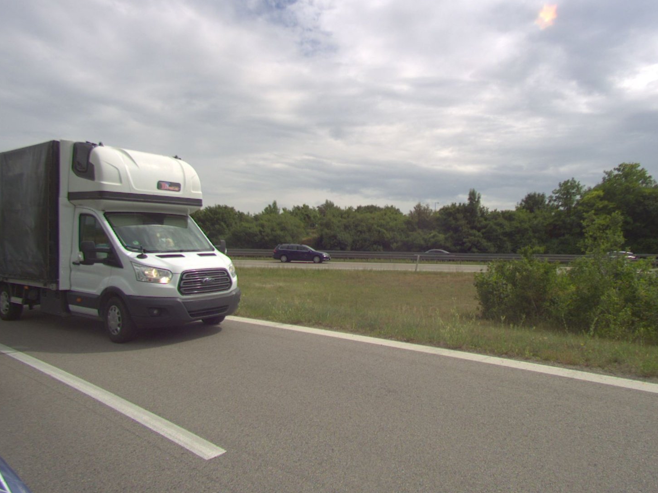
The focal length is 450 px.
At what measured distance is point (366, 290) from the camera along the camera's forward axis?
20658 mm

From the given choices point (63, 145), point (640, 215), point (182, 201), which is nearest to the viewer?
point (63, 145)

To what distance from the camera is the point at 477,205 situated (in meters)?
59.8

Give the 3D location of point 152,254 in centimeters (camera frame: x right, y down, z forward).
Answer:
(-283, 12, 742)

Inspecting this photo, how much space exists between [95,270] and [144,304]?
1.10m

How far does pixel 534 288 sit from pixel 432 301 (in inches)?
227

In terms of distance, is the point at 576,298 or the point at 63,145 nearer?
the point at 63,145

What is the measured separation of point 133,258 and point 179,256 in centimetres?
74

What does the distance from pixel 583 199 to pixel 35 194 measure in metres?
60.9

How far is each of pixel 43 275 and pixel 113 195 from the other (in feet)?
6.07

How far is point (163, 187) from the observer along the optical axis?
8444mm

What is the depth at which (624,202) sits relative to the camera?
54.0 meters

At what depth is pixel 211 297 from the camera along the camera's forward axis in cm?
763

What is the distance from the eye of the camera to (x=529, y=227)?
56442mm

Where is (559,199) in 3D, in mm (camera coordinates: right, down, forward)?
(30191, -5903, 57682)

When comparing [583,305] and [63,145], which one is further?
[583,305]

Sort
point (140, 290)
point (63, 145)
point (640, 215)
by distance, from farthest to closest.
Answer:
point (640, 215), point (63, 145), point (140, 290)

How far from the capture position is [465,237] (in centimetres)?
5633

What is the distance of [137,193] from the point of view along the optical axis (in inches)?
315

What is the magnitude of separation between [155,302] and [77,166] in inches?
107

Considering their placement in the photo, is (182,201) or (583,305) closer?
(182,201)

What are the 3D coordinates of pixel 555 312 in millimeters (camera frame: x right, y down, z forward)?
(6724, 1903, 13150)

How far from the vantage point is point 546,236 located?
5628cm
